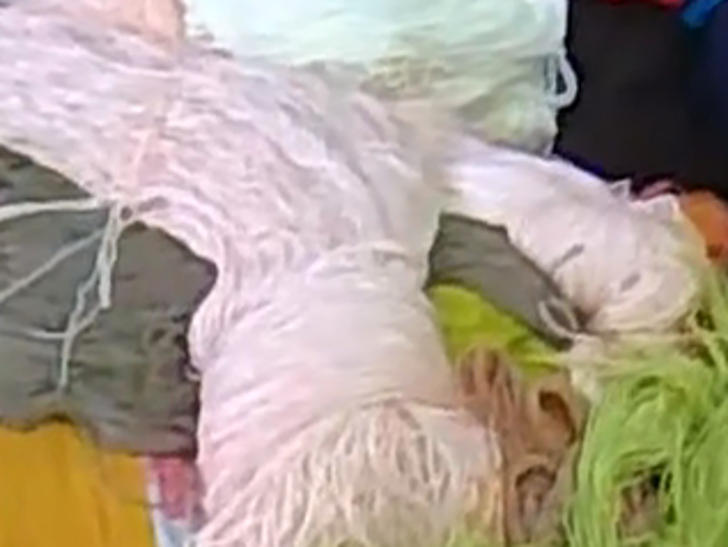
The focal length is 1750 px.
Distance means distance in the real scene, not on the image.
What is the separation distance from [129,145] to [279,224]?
0.093m

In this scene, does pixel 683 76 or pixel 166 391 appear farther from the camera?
pixel 683 76

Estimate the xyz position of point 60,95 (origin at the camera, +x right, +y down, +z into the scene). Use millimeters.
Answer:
(-134, -79, 796)

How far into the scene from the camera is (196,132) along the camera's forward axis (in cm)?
76.2

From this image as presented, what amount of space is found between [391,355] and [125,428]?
111mm

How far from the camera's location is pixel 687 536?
0.645 meters

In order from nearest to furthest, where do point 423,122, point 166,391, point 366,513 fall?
point 366,513 < point 166,391 < point 423,122

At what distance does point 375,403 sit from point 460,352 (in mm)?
51

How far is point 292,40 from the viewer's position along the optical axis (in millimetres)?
849

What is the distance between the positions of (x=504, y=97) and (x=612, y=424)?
0.904 ft

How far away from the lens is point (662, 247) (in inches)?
27.70

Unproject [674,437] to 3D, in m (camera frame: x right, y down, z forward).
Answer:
(0.118, 0.063, 0.661)

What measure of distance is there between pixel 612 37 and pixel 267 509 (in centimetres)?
40.2

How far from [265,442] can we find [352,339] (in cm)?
5.1

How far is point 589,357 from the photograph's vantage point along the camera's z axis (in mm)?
686

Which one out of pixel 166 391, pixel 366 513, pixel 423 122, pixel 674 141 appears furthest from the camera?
pixel 674 141

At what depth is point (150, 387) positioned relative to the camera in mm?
699

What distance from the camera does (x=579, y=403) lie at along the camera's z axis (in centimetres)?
66.6

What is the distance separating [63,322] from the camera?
27.72 inches

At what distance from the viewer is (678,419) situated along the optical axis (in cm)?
66.3

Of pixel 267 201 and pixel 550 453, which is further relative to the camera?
pixel 267 201

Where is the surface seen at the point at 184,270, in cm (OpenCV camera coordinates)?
(-7.3, -0.1, 73.0)
